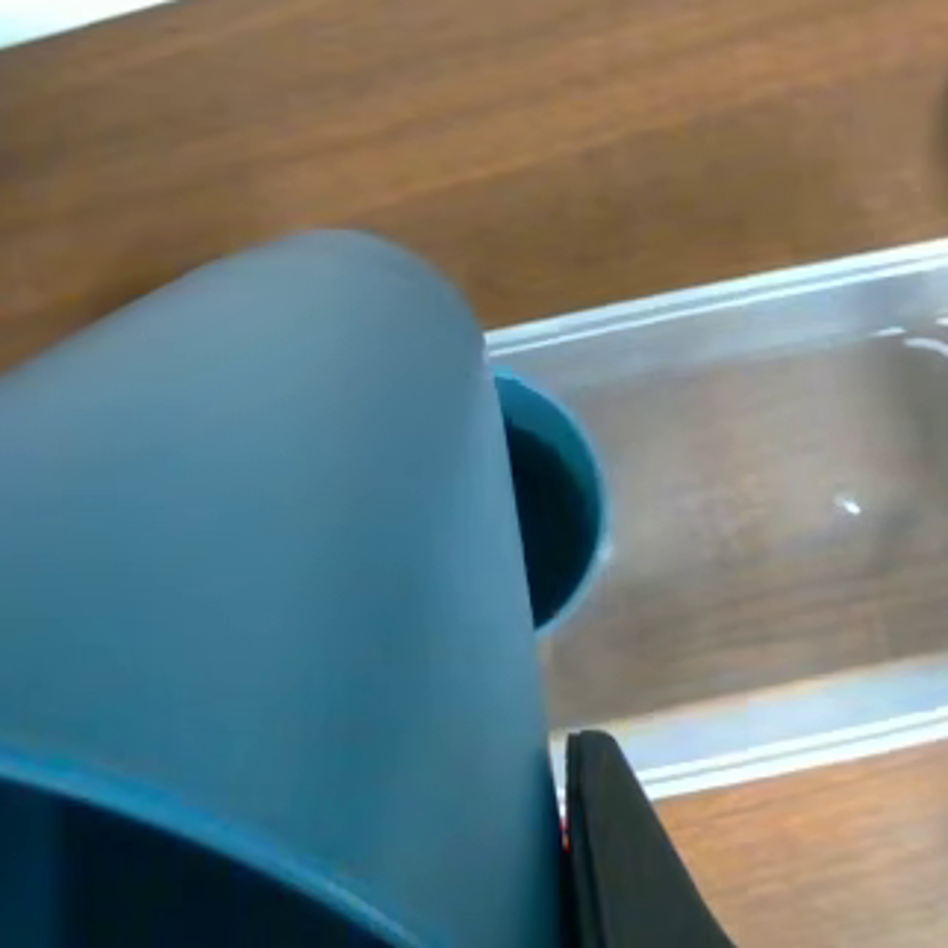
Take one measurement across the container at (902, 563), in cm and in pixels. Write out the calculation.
True span ≈ 18.8 cm
Edge pixels: (799, 269), (900, 747)
Span in pixels = √((900 − 799)² + (747 − 269)²) = 489 px
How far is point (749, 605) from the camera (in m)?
0.46
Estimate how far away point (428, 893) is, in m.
0.06
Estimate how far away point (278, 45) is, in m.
0.51
